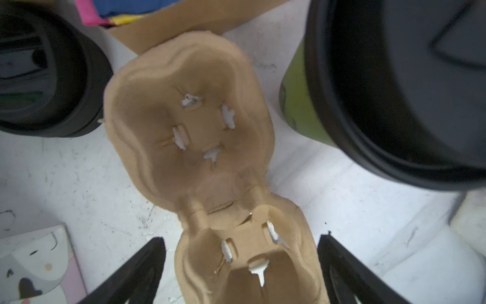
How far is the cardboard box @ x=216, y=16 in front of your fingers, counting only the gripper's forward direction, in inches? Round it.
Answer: 4 inches
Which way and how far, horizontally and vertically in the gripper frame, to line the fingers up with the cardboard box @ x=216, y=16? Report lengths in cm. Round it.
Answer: 2 centimetres to the left / 11 centimetres up
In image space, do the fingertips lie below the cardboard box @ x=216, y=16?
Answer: yes
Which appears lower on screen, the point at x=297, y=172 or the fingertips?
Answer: the fingertips
